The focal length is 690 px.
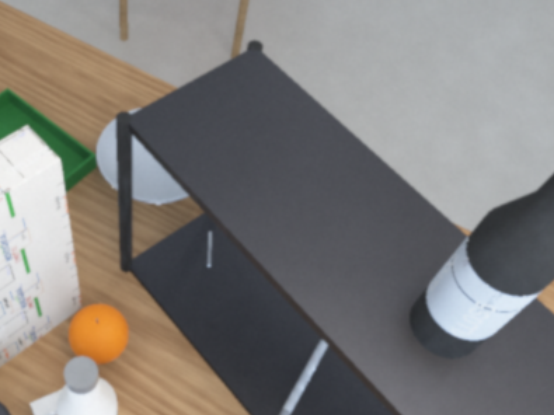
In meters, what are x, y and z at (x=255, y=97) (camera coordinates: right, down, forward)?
(-0.022, -0.111, 0.704)

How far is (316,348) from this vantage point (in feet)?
2.878

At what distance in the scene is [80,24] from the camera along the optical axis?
2318mm

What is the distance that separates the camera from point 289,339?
0.884 metres

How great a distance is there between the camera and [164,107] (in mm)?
677

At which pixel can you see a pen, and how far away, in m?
(302,382), 0.845 m

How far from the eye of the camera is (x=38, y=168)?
598 mm

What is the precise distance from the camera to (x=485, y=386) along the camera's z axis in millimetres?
575

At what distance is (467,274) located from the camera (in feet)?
1.642

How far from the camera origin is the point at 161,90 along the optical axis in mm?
1093

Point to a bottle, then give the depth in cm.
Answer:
(516, 251), 46.1 cm

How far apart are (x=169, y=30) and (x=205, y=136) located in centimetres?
181.5

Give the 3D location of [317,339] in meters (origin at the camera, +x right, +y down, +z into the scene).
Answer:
(0.051, 0.169, 0.891)
